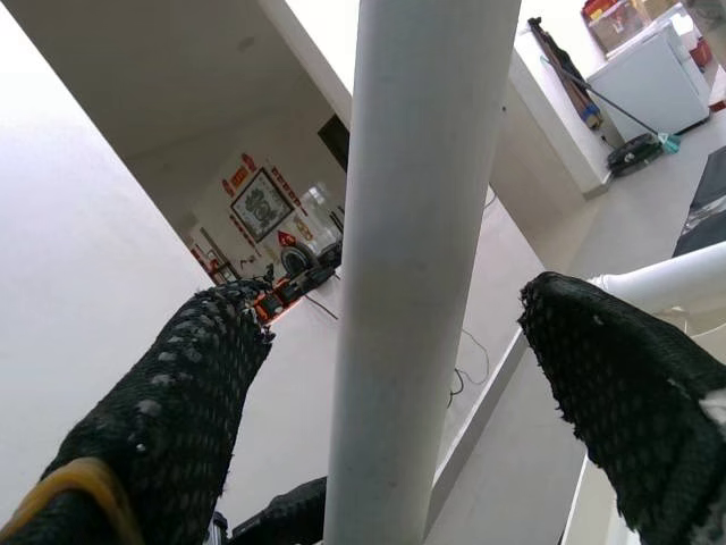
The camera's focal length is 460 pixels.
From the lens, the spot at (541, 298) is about 9 centimetres away.
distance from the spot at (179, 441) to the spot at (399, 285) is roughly 5 centimetres
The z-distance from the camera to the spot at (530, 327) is 9 centimetres.
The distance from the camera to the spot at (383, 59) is 8 centimetres.
